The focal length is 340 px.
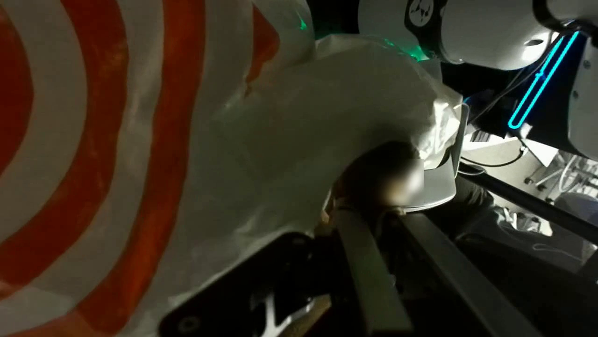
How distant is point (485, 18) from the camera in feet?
1.238

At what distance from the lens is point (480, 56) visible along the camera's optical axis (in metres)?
0.407

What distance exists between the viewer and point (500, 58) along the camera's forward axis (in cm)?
39.2

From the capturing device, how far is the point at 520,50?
375 millimetres

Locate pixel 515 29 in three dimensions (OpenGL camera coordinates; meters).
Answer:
(0.227, 0.148, -0.364)

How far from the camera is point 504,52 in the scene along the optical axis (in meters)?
0.383

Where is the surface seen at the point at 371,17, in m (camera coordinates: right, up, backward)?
(0.103, 0.222, -0.498)

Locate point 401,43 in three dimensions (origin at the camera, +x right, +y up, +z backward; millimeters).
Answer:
(139, 176, -478)

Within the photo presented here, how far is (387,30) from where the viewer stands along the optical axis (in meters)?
0.484

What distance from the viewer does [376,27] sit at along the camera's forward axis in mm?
498

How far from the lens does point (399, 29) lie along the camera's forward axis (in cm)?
46.9

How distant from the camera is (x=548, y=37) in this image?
364mm
